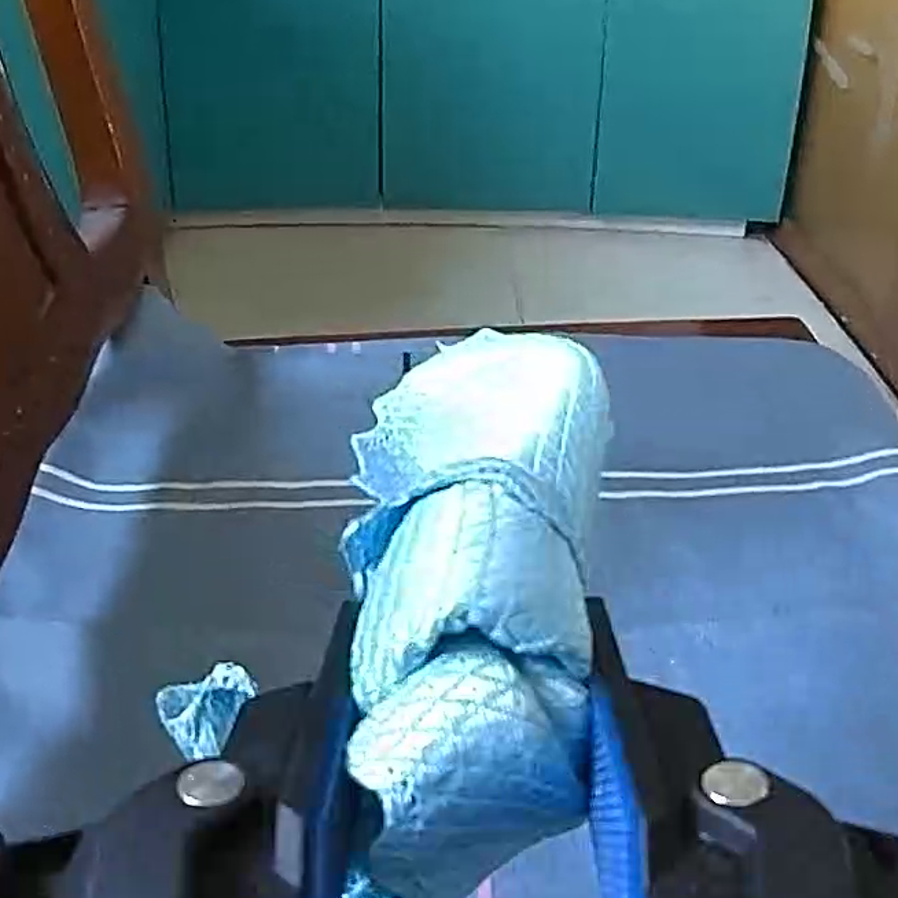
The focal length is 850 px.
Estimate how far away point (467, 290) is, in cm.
147.1
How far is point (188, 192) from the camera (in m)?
1.594
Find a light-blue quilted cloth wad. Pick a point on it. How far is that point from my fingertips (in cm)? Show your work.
Where the fingertips would meet: at (465, 637), depth ~ 13.1 cm
Light-blue quilted cloth wad: at (451, 533), depth ~ 10.7 cm
Forward = object depth - fingertip depth = 10.7 - 13.1 = -2.4 cm
Right of the fingertips ~ -0.2 cm
Down from the fingertips ~ -2.0 cm
Total distance = sqrt(forward**2 + right**2 + down**2) = sqrt((-2.4)**2 + (-0.2)**2 + (-2.0)**2) = 3.1 cm
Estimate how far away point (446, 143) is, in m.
1.581
